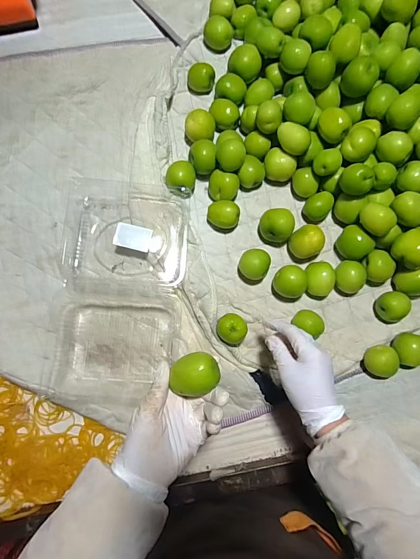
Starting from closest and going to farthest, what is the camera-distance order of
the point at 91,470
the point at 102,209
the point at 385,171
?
the point at 91,470 < the point at 385,171 < the point at 102,209

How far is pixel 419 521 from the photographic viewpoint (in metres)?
0.319

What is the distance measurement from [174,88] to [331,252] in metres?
0.427

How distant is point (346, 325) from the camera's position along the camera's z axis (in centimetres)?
56.5

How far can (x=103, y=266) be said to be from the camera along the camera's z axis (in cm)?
56.9

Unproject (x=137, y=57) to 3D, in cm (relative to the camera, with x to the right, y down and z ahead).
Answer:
(-14.2, -43.6, 64.6)

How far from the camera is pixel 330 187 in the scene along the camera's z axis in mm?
568

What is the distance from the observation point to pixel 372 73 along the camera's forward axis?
0.544 m

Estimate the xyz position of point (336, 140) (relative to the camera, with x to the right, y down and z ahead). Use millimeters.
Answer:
(210, -231, 546)

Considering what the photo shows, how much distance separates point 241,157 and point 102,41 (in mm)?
399

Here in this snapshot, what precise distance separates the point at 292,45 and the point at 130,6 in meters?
0.354

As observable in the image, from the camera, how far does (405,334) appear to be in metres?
0.538

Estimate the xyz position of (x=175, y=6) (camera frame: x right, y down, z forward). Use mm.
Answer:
(-70, -553, 666)

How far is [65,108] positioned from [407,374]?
767mm

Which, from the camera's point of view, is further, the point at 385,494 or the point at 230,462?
the point at 230,462

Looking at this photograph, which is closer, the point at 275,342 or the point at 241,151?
the point at 275,342

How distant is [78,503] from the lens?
308 millimetres

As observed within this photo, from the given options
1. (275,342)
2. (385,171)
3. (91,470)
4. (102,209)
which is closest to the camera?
(91,470)

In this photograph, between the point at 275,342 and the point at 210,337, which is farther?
the point at 210,337

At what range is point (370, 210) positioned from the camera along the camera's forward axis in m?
0.528

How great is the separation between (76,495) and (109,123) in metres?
0.590

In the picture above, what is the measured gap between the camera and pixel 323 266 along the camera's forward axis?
1.785ft

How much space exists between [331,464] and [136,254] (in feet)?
1.375
